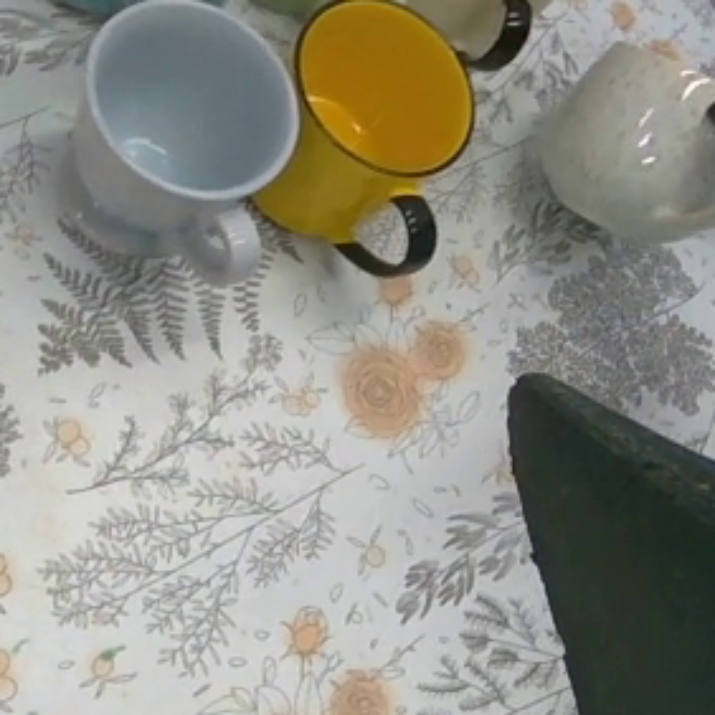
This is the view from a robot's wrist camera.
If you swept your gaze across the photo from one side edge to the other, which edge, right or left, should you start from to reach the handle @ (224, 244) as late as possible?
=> right
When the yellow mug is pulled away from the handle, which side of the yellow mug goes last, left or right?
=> left
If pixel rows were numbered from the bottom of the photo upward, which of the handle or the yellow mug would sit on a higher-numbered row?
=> the yellow mug
